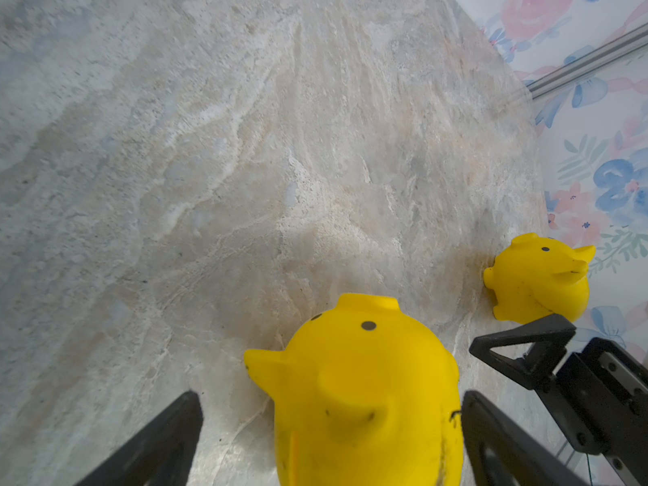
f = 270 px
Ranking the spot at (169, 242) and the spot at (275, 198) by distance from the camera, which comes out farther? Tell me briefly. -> The spot at (275, 198), I'd say.
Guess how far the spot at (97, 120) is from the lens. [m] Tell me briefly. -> Maybe 0.142 m.
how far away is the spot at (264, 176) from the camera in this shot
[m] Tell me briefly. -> Looks like 0.192 m.
